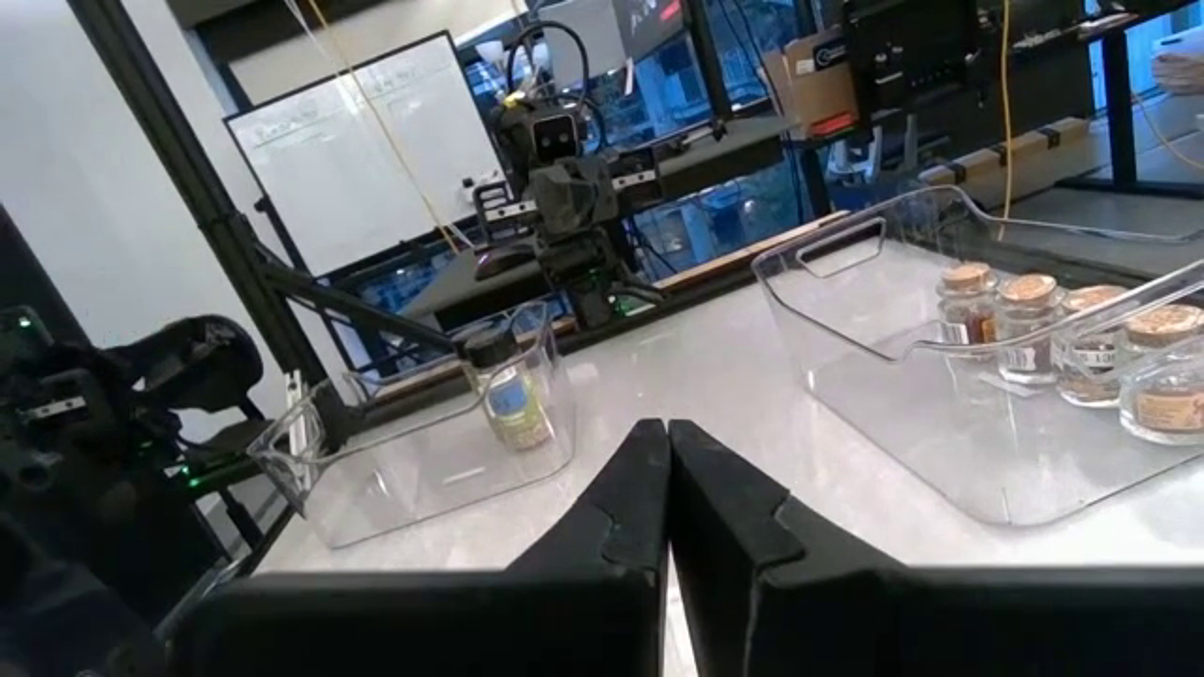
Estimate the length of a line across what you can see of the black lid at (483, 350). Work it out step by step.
Physical size ≈ 4.6 cm
Opposite edges: (467, 357), (514, 338)
Apparent size = √((514 − 467)² + (357 − 338)²) = 51 px
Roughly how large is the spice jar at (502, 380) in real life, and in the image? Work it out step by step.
Physical size ≈ 11.2 cm
Opposite edges: (484, 332), (529, 448)
Apparent size = √((529 − 484)² + (448 − 332)²) = 124 px
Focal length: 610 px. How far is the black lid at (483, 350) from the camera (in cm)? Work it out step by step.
Distance = focal length × physical size / apparent size = 610 × 4.6 / 51 = 55.0 cm
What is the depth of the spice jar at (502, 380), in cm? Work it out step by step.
Distance = focal length × physical size / apparent size = 610 × 11.2 / 124 = 55.1 cm
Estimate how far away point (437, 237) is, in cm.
276.0
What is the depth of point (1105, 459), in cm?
31.0
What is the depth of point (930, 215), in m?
0.641
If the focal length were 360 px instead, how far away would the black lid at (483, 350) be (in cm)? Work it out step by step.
Distance = focal length × physical size / apparent size = 360 × 4.6 / 51 = 32.5 cm
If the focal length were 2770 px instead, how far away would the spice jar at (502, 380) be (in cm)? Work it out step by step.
Distance = focal length × physical size / apparent size = 2770 × 11.2 / 124 = 250.2 cm
